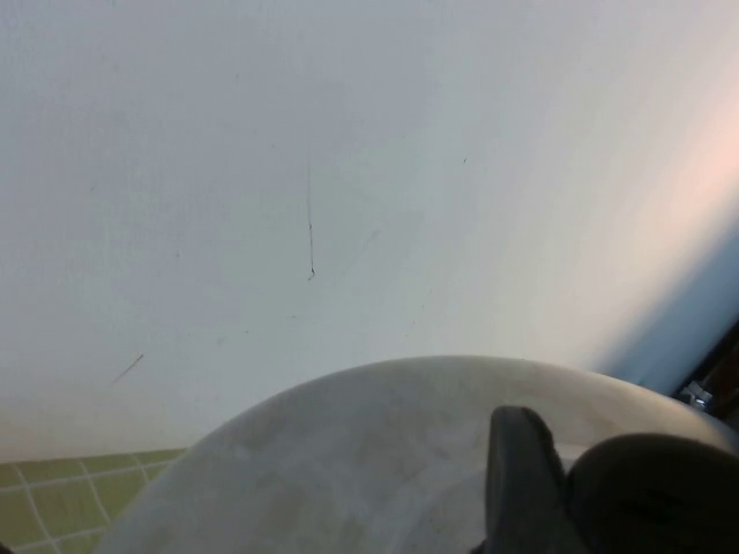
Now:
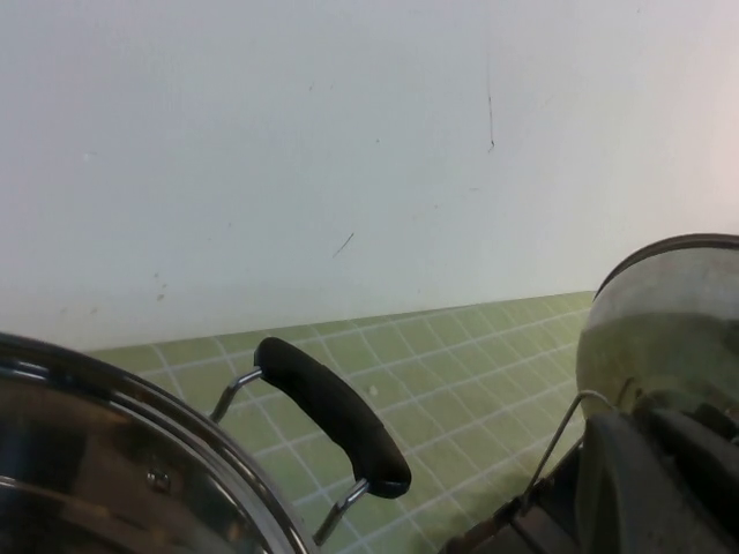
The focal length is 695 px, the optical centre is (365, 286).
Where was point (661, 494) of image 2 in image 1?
on the gripper
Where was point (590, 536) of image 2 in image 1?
on the gripper
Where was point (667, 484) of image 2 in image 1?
on the gripper
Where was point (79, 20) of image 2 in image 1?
out of view
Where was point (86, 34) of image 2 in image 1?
out of view
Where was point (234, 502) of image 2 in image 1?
out of view
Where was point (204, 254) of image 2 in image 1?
out of view
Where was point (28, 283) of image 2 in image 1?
out of view
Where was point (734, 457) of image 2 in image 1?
on the gripper
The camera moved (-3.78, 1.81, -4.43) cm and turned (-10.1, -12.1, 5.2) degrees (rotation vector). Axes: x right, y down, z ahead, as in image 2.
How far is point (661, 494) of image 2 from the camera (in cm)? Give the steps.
Match in image 1: it moves with the camera, so can't triangulate
Depth ~ 8.4 cm
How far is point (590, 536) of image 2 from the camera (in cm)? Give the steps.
Match in image 1: it moves with the camera, so can't triangulate
Depth ~ 10.6 cm
